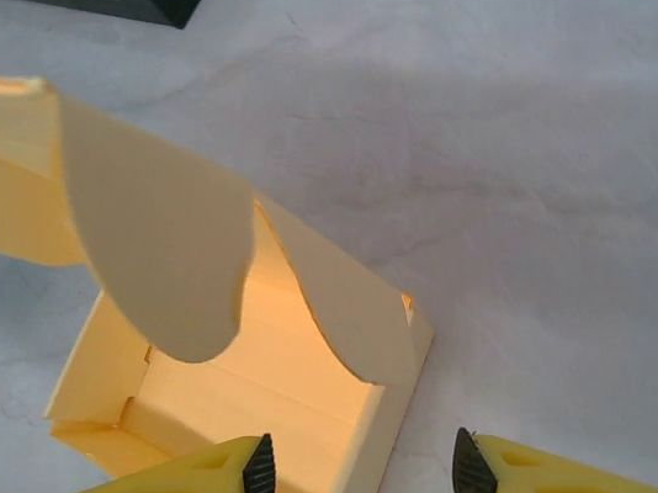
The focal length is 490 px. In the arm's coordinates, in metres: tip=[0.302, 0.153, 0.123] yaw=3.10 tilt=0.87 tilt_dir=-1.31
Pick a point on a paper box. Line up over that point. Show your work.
Paper box: at (234, 325)
Where the gripper would land: (459, 459)
Error right in the image ≈ -0.013 m
Error up in the image ≈ 0.022 m
Image right, in the arm's axes = (cos(yaw), sin(yaw)) = (cos(3.10), sin(3.10)) = (-0.999, 0.042)
Image up, in the arm's axes = (-sin(yaw), cos(yaw)) = (-0.042, -0.999)
Move = error right × image right + error up × image up = -0.013 × (-0.999, 0.042) + 0.022 × (-0.042, -0.999) = (0.012, -0.023) m
New position = tip + move = (0.302, 0.153) + (0.012, -0.023) = (0.314, 0.130) m
Length of the move = √(0.012² + (-0.023)²) = 0.026 m
Already lined up (within 0.02 m)? 0.026 ≥ 0.02, so no
